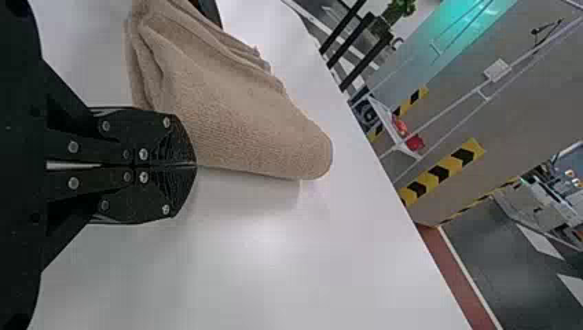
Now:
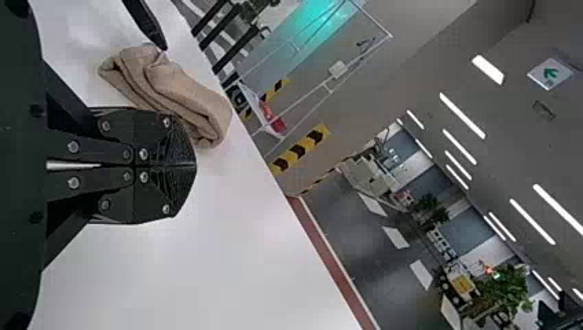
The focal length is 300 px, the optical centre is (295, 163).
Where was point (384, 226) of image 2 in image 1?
[559, 273]
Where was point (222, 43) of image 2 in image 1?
[350, 58]
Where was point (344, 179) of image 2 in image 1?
[497, 207]
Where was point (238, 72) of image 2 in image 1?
[368, 85]
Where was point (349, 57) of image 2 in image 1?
[513, 54]
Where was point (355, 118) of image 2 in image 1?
[523, 132]
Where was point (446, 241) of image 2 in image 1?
out of view
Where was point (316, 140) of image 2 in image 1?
[465, 161]
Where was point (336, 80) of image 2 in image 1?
[494, 84]
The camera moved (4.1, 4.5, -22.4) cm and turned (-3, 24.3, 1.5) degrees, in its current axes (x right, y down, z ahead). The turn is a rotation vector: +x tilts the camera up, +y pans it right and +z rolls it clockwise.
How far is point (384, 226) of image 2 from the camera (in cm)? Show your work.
Match in image 1: (559, 273)
Lens distortion: small
With the camera's turn undone = (559, 273) rotated by (3, -24.3, -1.5) degrees = (387, 230)
Shift in y = 230 - 226 = 4 px, too small to triangulate
Depth ≈ 699.6 cm
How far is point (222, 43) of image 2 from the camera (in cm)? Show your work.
Match in image 1: (350, 58)
Lens distortion: small
With the camera's turn undone = (350, 58) rotated by (3, -24.3, -1.5) degrees = (217, 38)
Shift in x = 217 - 222 = -5 px, too small to triangulate
Depth ≈ 561.2 cm
